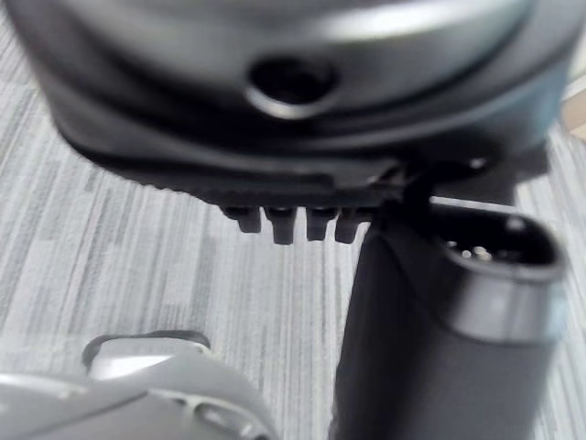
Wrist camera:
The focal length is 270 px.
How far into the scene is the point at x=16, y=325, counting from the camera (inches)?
Its depth is about 17.5 in.
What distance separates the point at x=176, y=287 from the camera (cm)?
52.7 cm or so.
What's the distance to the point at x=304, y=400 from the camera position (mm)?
549 mm or so.
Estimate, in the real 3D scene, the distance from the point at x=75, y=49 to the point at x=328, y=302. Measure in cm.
Close to 60.8 cm.
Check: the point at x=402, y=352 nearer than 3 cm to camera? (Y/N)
N.
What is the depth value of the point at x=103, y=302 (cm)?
Approximately 49.4 cm.
